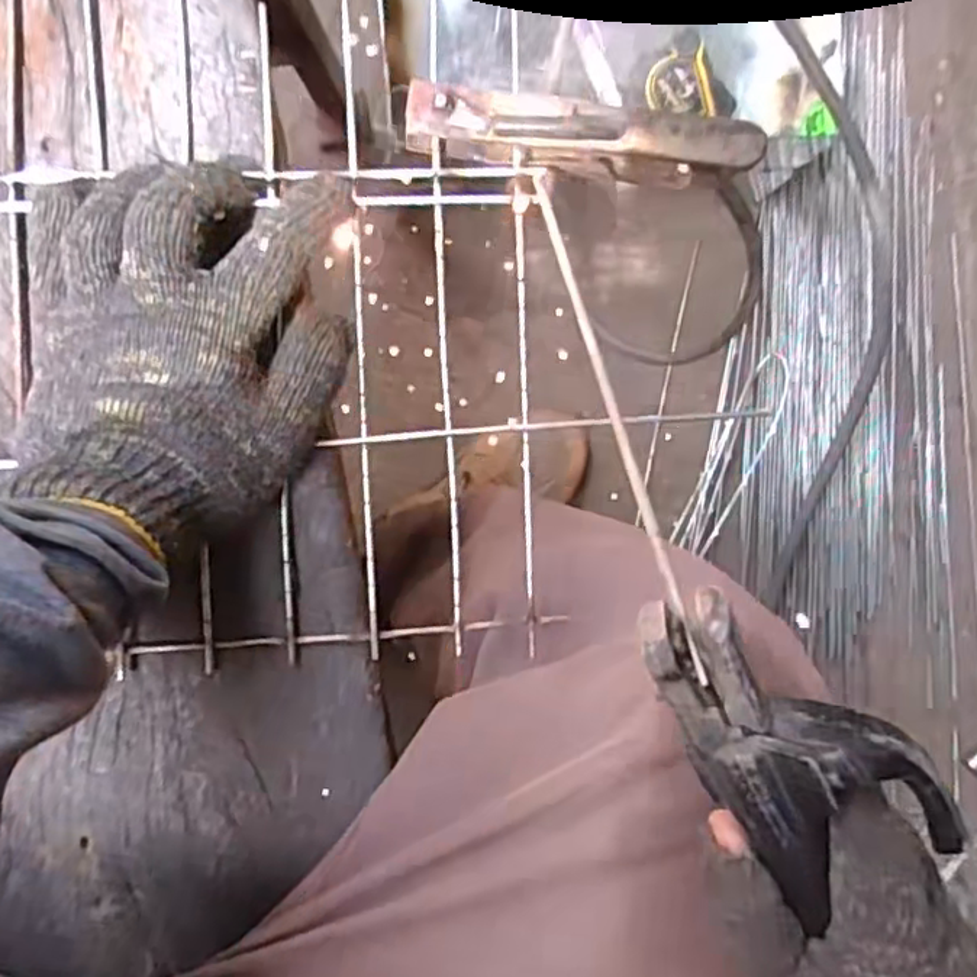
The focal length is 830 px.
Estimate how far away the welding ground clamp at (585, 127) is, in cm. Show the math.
Opposite edges: (405, 114), (761, 162)
Real size: about 17.3 cm
Size in pixels = sqrt((761 - 405)^2 + (162 - 114)^2) = 359 px
Distance from the camera = focal length * real size / size in pixels = 830 * 17.3 / 359 = 40.0 cm
